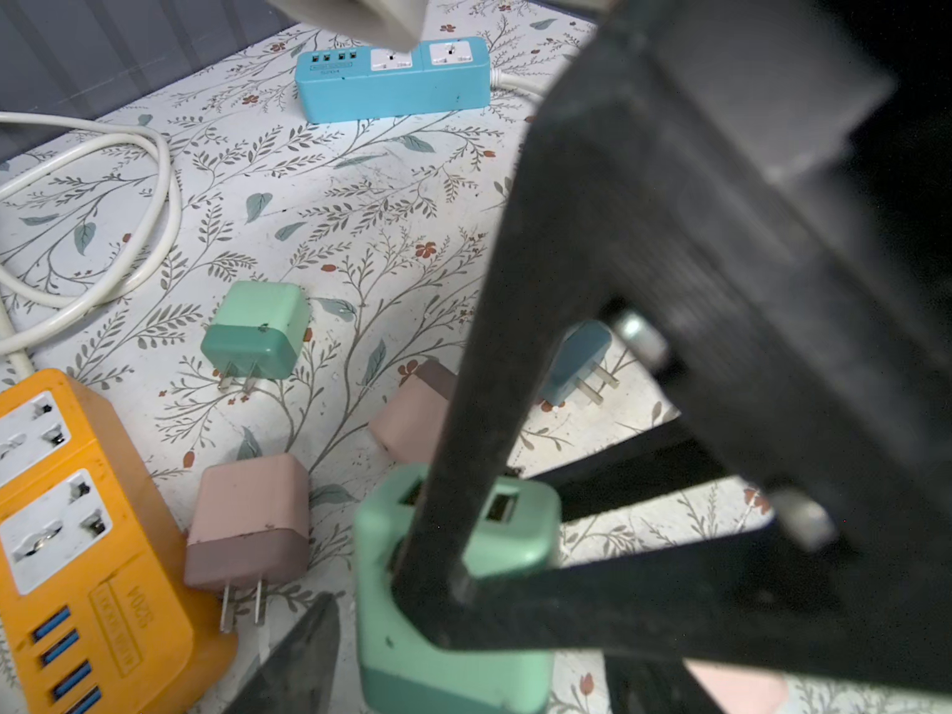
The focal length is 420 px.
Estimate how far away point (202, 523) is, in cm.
17.0
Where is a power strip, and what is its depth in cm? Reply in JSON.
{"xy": [120, 647], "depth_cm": 14.6}
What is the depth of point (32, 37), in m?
0.35
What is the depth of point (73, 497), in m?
0.17
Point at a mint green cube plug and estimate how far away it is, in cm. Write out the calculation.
Position in the image: (262, 319)
Endpoints: (252, 377), (258, 281)
Size in pixels = sqrt((258 - 252)^2 + (377 - 281)^2) = 96 px
True size: about 5.0 cm
Depth = focal length * true size / size in pixels = 420 * 5.0 / 96 = 21.9 cm
